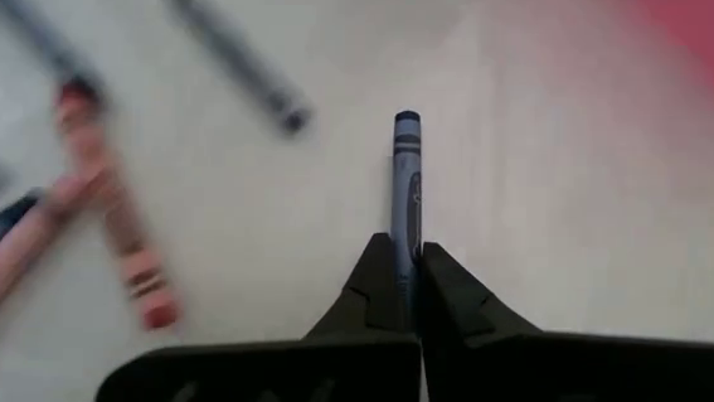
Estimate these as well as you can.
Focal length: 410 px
Estimate the camera's range to the spot at [102, 290].
Approx. 0.114 meters
what is distance of the spot at [550, 175] to the camera
Approx. 0.134 meters
The spot at [357, 330] is less than 0.032 meters from camera, true? Yes or no?
No
Is distance camera to the spot at [188, 4] smaller than 0.4 meters? Yes or no?
Yes
What's the z-distance of the spot at [8, 121] from the camera?
Approx. 0.134 meters
Estimate the camera's range to the spot at [504, 189].
Approx. 0.130 meters
In this picture, how far from the camera is the spot at [102, 308]?
Approx. 0.112 meters
